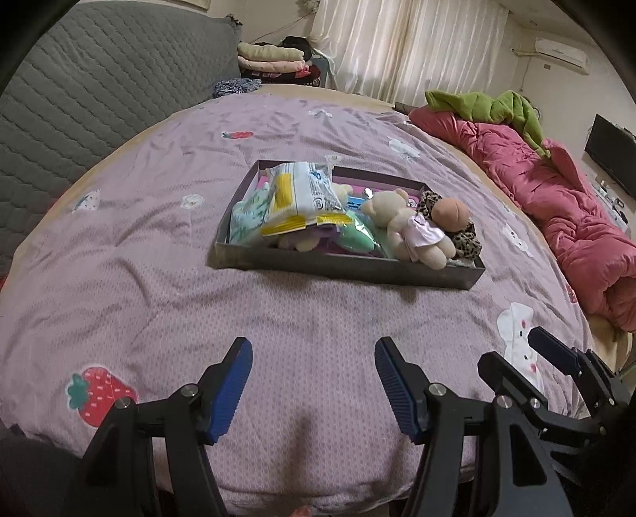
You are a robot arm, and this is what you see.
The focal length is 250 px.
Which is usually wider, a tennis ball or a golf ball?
A tennis ball is wider than a golf ball.
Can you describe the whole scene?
A bedroom is seen through a wide-angle lens, with a pale purple bed cover decorated with strawberries and white animals. A dark tray of soft toys and plastic packets sits on the bed, with a grey quilted headboard to the left and a pink puffy quilt to the right. Behind are pale curtains, a stack of folded fabrics and a wall-mounted air conditioner.
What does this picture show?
It shows a bed with a shallow box of soft toys and packets on it, seen past two black grippers with blue pads.
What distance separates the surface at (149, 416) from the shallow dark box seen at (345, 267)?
19.9 cm
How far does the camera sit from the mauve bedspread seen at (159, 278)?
19.9 cm
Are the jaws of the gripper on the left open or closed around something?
They are open and holding nothing.
